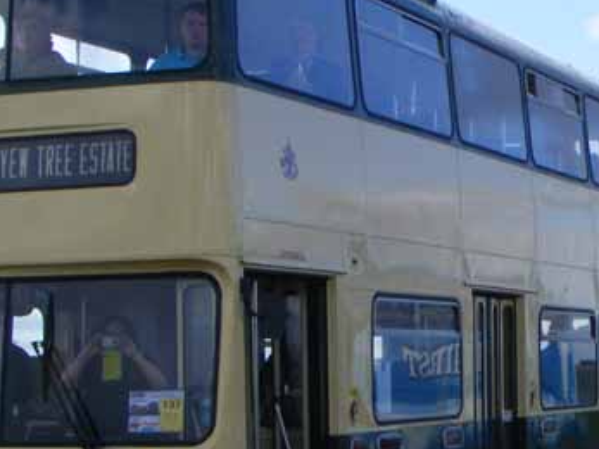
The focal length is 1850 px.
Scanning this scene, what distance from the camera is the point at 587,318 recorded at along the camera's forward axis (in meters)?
16.4

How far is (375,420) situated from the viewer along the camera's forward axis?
38.1ft

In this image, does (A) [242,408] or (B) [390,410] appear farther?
(B) [390,410]

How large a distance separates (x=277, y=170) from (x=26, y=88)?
1457mm

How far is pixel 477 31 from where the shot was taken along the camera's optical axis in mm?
14280

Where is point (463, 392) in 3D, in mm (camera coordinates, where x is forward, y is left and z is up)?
(13296, -1185, -1217)

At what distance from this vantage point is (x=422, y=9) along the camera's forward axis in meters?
13.1

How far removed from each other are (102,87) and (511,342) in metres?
5.73

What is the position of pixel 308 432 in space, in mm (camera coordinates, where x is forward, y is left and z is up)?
(11045, -52, -1248)

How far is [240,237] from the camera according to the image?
9.82 metres

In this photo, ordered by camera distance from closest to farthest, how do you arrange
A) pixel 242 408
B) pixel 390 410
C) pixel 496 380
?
pixel 242 408 → pixel 390 410 → pixel 496 380

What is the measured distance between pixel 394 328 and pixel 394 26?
2.08m

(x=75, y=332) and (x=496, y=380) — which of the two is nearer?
(x=75, y=332)

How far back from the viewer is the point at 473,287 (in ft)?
44.4

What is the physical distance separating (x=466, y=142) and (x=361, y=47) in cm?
200

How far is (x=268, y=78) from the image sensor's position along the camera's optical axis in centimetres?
1040

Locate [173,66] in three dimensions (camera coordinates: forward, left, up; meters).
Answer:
(9.89, 0.67, 0.84)

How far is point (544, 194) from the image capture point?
15338mm

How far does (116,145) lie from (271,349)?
1692mm

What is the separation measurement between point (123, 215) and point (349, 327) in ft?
6.86

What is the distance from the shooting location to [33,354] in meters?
9.83

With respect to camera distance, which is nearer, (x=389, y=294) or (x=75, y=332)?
(x=75, y=332)

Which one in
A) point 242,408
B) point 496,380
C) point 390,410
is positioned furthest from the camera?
point 496,380
